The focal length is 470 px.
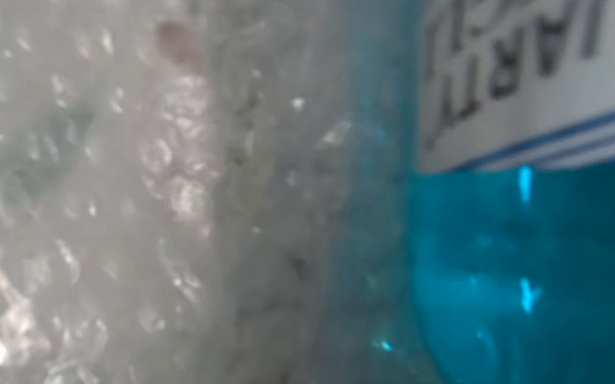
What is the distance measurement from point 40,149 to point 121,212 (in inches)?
0.75

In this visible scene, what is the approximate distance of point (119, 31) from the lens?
87 millimetres

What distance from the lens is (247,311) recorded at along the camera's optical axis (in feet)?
0.313

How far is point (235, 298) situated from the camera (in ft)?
0.310

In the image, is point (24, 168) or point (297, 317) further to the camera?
point (297, 317)

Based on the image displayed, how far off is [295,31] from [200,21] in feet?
0.062

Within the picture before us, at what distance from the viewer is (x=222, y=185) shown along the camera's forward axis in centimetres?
9.5

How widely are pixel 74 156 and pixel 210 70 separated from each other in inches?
1.22

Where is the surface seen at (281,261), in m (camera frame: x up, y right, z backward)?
(-0.013, -0.006, -0.098)

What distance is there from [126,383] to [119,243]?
0.026 meters

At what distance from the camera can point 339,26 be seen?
10.4 cm

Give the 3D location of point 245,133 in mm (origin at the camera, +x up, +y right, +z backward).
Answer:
(11, -13, -96)

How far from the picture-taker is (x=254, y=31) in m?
0.097

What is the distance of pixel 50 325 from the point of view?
3.16 inches

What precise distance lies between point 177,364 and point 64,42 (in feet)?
0.204

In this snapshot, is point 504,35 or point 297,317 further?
point 297,317

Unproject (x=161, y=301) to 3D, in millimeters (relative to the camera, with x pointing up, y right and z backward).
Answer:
(-20, -29, -89)

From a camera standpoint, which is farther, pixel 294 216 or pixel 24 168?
pixel 294 216

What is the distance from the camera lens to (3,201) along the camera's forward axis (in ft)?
0.254

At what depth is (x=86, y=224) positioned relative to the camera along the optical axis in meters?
0.084

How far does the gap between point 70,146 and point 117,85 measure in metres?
0.014
